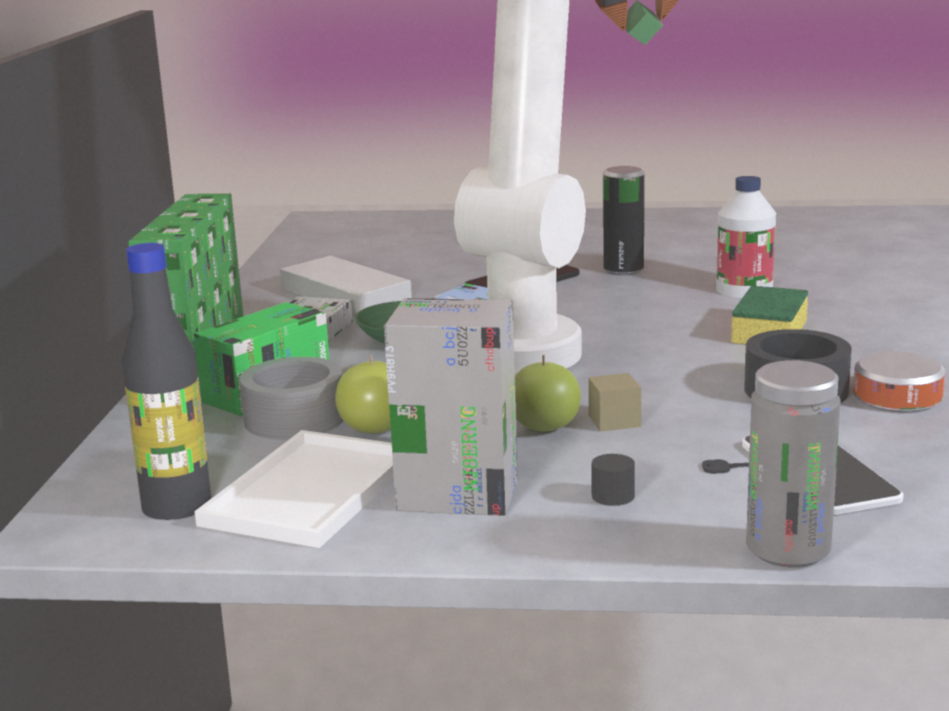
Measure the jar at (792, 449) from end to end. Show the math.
Actual size ≈ 15.6 cm
Opposite edges: (785, 567), (798, 361)
Apparent size = √((798 - 785)² + (567 - 361)²) = 206 px
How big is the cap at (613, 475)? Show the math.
Actual size ≈ 4.4 cm
Opposite edges: (613, 454), (613, 505)
Apparent size = 505 - 454 = 51 px
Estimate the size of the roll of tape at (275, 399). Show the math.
Actual size ≈ 9.0 cm
Opposite edges: (241, 402), (335, 394)
Apparent size = √((335 - 241)² + (402 - 394)²) = 94 px
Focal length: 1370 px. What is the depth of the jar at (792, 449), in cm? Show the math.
Distance = focal length · actual size / apparent size = 1370 · 15.6 / 206 = 103.7 cm
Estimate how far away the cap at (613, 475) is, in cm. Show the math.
Distance = focal length · actual size / apparent size = 1370 · 4.4 / 51 = 118.2 cm
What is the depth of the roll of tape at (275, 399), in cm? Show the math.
Distance = focal length · actual size / apparent size = 1370 · 9.0 / 94 = 131.2 cm
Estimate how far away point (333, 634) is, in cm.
272.4
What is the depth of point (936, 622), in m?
2.69
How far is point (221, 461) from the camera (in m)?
1.27
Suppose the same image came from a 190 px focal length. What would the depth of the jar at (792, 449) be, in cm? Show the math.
Distance = focal length · actual size / apparent size = 190 · 15.6 / 206 = 14.4 cm
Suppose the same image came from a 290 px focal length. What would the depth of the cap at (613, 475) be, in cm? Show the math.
Distance = focal length · actual size / apparent size = 290 · 4.4 / 51 = 25.0 cm
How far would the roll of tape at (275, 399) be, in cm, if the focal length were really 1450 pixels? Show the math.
Distance = focal length · actual size / apparent size = 1450 · 9.0 / 94 = 138.8 cm
